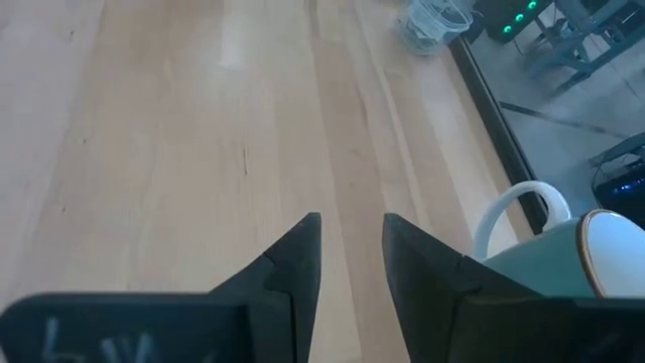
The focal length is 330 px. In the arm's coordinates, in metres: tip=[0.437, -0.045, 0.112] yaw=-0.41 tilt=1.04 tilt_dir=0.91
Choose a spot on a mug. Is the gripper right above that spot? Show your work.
Mug: at (581, 261)
Going straight down, the gripper lands at: (259, 318)
Error right in the picture ≈ 0.141 m
Error up in the picture ≈ 0.017 m
Picture right, in the arm's axes = (cos(yaw), sin(yaw)) = (cos(-0.41), sin(-0.41)) = (0.917, -0.399)
Picture up, in the arm's axes = (-sin(yaw), cos(yaw)) = (0.399, 0.917)
Move = error right × picture right + error up × picture up = 0.141 × (0.917, -0.399) + 0.017 × (0.399, 0.917) = (0.136, -0.041) m
New position = tip + move = (0.437, -0.045) + (0.136, -0.041) = (0.573, -0.086) m
Distance to move = √(0.136² + (-0.041)²) = 0.142 m
Lined up (within 0.02 m)? 0.142 ≥ 0.02, so no
